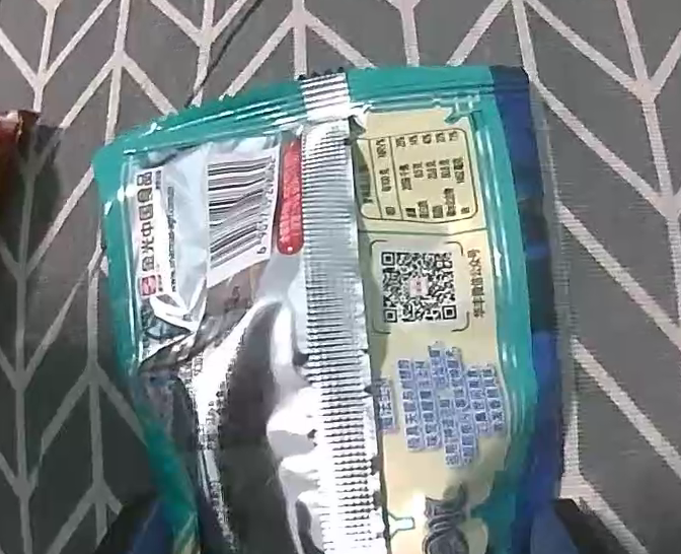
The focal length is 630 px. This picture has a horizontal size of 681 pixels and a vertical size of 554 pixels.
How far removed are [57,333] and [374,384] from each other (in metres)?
0.11

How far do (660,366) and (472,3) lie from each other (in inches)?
4.29

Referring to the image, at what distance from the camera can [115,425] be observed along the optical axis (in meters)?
0.17

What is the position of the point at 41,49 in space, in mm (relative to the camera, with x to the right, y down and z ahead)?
(-104, -83, 192)

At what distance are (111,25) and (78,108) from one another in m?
0.03

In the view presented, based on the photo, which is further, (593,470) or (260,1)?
(260,1)

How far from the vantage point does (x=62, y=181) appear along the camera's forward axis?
181 mm

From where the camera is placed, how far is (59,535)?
0.535 feet

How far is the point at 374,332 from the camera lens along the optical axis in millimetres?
122

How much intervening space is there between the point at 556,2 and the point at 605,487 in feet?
0.43

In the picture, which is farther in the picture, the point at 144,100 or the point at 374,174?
the point at 144,100

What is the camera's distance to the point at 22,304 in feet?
0.58

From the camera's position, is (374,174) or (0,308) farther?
(0,308)

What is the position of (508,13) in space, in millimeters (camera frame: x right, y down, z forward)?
(46, -74, 159)

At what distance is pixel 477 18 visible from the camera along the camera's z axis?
160 millimetres

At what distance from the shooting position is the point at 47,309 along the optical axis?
0.17m

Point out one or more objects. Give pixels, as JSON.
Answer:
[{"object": "teal snack packet", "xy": [356, 404]}]

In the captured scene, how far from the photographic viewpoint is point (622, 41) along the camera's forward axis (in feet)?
0.50
